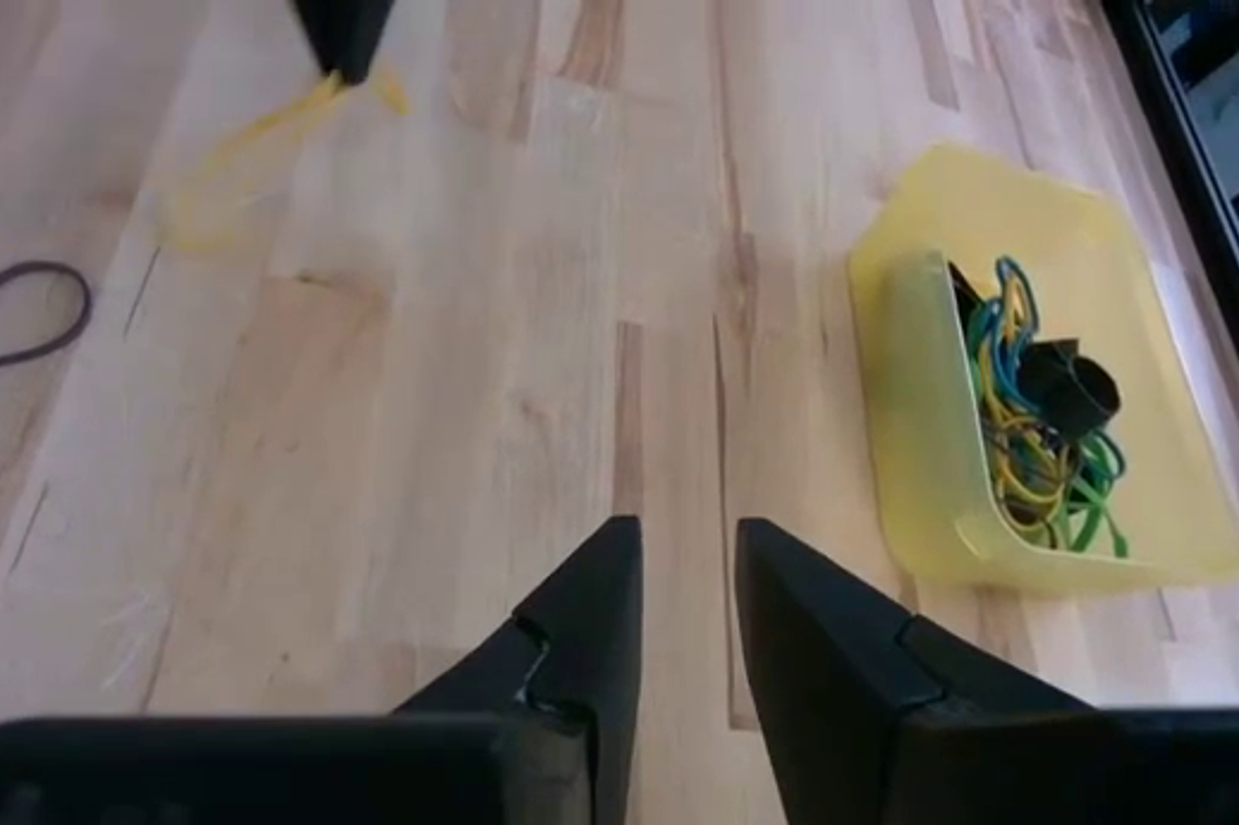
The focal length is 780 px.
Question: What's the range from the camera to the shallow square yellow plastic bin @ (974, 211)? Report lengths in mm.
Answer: 362 millimetres.

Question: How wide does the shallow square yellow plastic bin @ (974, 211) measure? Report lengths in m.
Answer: 0.143 metres.

